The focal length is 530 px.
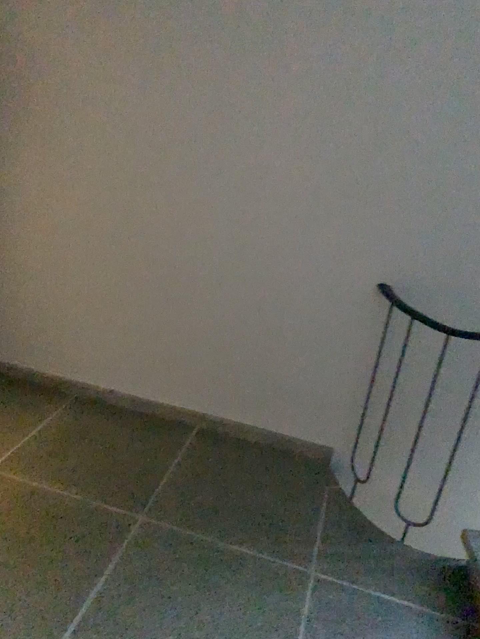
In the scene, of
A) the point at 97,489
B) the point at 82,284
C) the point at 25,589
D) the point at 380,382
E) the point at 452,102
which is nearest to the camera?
the point at 25,589

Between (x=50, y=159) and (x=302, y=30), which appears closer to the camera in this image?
(x=302, y=30)

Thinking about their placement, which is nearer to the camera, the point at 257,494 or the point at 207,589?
the point at 207,589

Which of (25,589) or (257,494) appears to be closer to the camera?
(25,589)

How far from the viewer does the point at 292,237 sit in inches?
89.1

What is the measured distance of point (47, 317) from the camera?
271 cm

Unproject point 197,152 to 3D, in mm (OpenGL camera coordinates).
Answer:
(-175, 677, -2242)

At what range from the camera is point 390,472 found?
250 cm

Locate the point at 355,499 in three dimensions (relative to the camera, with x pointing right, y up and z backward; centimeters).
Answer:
(56, -91, -258)

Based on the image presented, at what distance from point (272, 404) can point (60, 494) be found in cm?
101

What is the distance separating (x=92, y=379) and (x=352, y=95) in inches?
72.0

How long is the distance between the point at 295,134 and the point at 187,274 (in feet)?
2.55

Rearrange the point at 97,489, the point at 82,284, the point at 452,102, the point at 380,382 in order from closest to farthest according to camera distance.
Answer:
1. the point at 452,102
2. the point at 97,489
3. the point at 380,382
4. the point at 82,284

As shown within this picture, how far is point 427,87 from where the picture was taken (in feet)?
6.38

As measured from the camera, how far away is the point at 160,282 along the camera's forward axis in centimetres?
249

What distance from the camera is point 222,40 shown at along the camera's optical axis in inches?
82.4

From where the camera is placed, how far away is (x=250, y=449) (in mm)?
2551

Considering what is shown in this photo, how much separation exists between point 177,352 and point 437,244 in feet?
4.19

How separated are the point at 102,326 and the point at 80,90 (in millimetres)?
1094

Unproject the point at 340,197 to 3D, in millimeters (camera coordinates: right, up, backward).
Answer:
(409, 469, -2156)

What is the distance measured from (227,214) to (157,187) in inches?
13.2

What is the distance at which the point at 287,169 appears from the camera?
85.7 inches

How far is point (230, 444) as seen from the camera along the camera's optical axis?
2572mm
